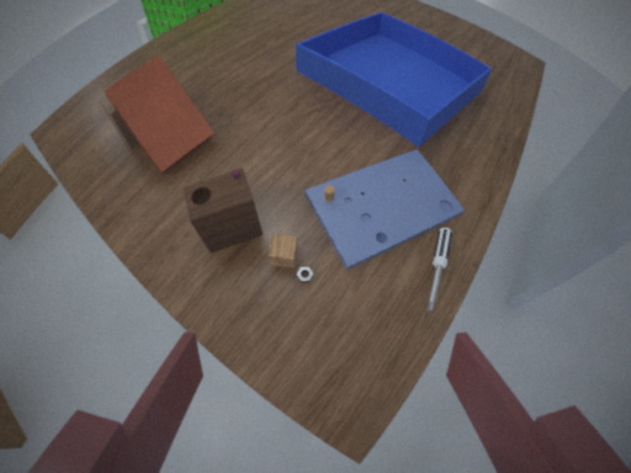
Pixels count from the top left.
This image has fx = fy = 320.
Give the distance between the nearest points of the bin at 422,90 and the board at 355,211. 18 mm.
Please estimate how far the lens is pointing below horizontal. 63°.
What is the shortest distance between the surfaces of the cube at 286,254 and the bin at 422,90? 247 mm.
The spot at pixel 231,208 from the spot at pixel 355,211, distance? 156 mm.
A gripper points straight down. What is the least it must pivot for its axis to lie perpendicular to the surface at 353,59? 0°.
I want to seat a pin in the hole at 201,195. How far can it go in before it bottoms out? 15 mm.
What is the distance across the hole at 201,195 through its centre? 23 mm.
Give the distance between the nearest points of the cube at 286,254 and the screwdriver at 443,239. 159 mm.
